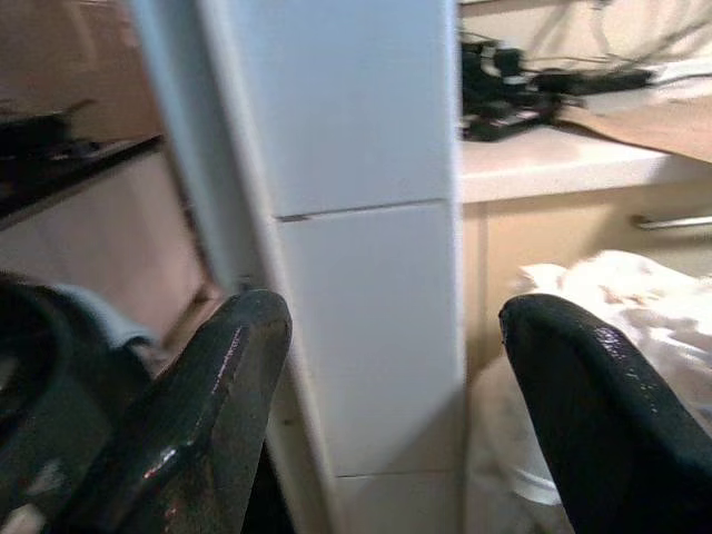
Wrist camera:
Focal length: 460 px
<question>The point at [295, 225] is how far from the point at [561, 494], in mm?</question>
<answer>278 millimetres</answer>
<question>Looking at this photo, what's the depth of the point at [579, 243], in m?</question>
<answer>0.596 metres</answer>
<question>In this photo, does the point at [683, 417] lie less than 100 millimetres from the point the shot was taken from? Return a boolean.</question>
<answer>True</answer>
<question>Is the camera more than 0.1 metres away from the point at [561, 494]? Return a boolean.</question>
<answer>False</answer>
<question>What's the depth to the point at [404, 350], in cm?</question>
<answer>40.0 centimetres</answer>
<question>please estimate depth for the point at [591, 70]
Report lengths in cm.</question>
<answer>92.7 centimetres</answer>
